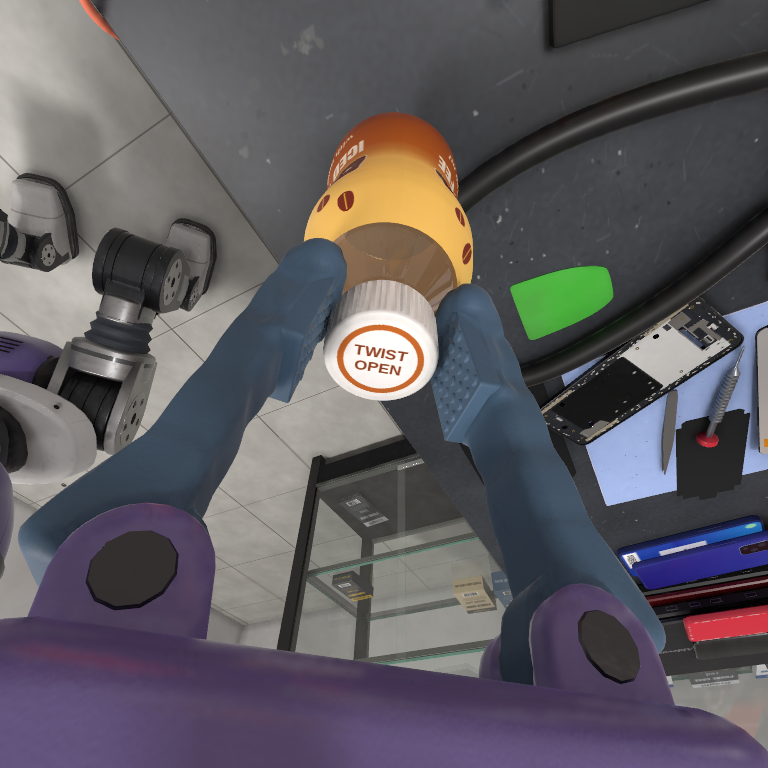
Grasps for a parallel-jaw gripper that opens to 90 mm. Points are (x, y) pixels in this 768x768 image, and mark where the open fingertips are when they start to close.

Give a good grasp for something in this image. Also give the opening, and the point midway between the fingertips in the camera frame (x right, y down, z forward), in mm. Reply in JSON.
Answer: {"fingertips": [[700, 396], [739, 393]], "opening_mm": 32, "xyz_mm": [296, 10, 396]}

